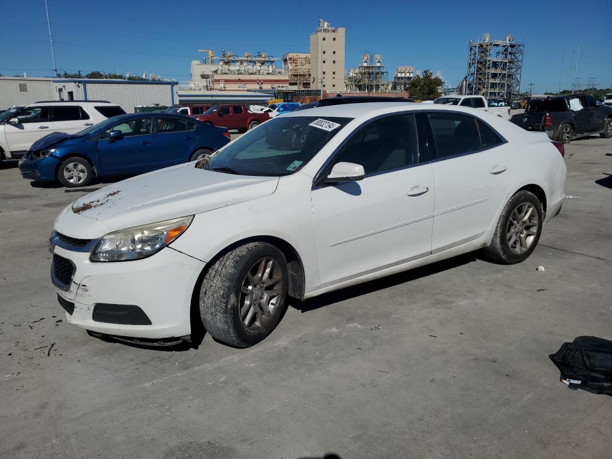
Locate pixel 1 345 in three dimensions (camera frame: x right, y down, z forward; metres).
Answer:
(-2.26, 0.86, 3.59)

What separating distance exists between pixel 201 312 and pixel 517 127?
3.82 metres

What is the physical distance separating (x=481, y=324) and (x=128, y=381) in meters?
2.61

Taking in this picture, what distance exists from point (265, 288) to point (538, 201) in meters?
3.13

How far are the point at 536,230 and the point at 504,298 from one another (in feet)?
3.83

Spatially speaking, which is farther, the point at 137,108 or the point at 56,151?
the point at 137,108

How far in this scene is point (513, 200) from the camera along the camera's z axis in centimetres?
473

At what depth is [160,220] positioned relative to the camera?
3.10 metres

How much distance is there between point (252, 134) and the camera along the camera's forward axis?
470 centimetres

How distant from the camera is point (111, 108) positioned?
14.1m

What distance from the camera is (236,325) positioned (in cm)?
328

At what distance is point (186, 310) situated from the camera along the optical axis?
10.3ft

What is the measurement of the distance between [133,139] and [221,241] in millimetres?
8332

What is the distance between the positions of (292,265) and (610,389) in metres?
2.17

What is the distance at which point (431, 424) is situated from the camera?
2625mm

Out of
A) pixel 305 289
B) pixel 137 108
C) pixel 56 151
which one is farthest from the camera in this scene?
pixel 137 108

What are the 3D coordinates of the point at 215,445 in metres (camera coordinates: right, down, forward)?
(-0.47, 1.12, 2.51)

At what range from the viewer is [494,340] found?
3.52 m

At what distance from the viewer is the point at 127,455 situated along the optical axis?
2.45 m

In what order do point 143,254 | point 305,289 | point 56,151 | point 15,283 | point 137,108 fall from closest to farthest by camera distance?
point 143,254, point 305,289, point 15,283, point 56,151, point 137,108

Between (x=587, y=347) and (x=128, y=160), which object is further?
(x=128, y=160)

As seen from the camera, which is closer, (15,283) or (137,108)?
(15,283)

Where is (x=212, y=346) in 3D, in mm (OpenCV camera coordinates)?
(-684, 855, 3541)
